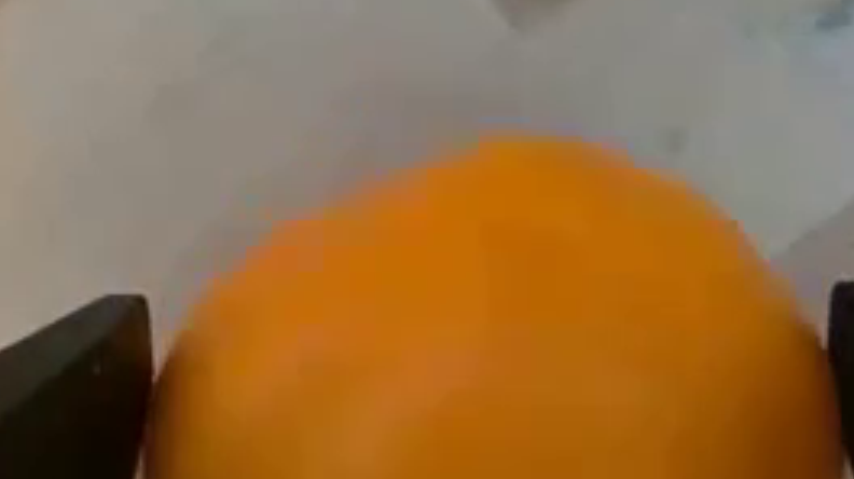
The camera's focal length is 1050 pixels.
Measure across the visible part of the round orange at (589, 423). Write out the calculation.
Actual span ≈ 6.5 cm
Edge pixels: (153, 423), (836, 423)
Span in the image = 836 − 153 = 683 px
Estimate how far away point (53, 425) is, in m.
0.083
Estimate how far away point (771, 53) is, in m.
0.142
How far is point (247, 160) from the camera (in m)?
0.145
